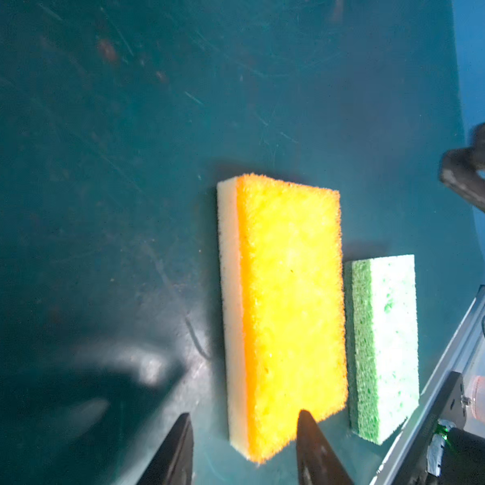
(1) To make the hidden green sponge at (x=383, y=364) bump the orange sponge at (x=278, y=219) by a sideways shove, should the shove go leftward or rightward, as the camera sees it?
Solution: leftward
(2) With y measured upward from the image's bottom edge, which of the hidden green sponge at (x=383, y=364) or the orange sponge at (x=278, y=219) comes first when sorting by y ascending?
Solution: the hidden green sponge
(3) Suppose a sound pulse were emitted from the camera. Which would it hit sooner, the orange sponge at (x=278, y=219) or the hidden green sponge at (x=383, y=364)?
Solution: the orange sponge
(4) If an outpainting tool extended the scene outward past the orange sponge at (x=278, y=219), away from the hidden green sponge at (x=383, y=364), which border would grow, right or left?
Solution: left
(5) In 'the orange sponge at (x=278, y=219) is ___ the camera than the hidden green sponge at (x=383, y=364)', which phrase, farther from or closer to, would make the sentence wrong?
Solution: farther from
